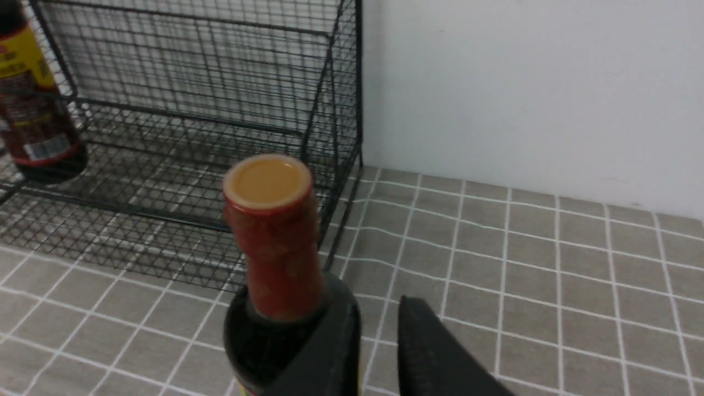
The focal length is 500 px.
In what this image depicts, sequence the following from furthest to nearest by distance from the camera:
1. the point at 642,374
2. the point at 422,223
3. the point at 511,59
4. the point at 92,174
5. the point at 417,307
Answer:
the point at 92,174
the point at 422,223
the point at 511,59
the point at 642,374
the point at 417,307

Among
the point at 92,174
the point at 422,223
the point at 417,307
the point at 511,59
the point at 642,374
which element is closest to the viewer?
the point at 417,307

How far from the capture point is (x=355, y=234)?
1.630 ft

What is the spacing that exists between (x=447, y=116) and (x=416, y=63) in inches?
2.60

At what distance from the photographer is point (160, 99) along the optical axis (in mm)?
582

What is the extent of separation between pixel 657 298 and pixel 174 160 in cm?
51.2

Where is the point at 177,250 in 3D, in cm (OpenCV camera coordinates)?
(-17.6, 4.1, 47.7)

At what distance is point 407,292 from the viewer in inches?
17.52

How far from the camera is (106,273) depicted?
0.46m

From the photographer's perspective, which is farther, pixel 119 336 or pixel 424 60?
pixel 424 60

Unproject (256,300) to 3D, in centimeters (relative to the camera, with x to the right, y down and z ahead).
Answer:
(-4.1, 3.6, 19.4)

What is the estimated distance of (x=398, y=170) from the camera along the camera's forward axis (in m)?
0.57

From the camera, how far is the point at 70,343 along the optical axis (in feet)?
1.33

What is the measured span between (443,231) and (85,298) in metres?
0.33

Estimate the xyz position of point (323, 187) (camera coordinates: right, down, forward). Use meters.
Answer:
(-0.039, -0.019, 0.489)

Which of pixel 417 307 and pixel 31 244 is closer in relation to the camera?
pixel 417 307

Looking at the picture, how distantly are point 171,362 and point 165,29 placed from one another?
0.34 m

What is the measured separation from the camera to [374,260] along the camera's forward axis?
47.1cm

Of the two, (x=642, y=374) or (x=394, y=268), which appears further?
(x=394, y=268)

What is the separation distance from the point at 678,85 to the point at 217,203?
0.45 metres

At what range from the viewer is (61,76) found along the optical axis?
59.1 centimetres

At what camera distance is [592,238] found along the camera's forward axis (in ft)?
1.63

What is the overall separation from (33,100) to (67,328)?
193mm
